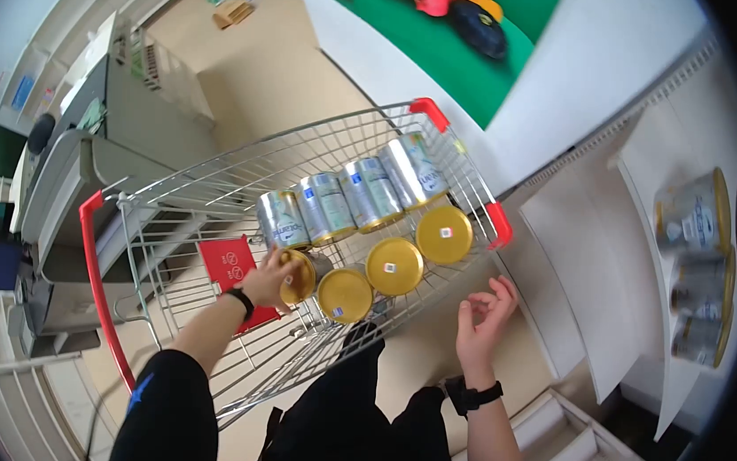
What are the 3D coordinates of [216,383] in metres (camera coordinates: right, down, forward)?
(-0.288, 0.306, 0.409)

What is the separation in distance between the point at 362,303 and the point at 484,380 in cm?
31.9

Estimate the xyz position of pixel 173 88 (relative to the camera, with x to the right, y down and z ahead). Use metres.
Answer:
(-0.988, -0.734, 0.986)

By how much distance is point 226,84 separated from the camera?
1.428m

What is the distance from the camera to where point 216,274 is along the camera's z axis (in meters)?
0.523

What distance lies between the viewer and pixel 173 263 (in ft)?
3.442

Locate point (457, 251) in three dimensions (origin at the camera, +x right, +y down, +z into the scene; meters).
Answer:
(0.197, 0.048, 0.577)

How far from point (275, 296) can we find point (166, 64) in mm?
1485

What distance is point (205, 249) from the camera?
52.4 centimetres

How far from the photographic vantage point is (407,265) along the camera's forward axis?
57.8cm

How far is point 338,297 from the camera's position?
59.2 cm

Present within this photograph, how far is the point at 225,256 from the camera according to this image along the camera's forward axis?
0.569 metres

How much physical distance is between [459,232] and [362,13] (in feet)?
2.321

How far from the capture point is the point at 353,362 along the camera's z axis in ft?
2.154

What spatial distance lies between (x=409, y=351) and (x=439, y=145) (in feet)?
2.682

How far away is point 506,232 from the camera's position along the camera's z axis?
49.9cm
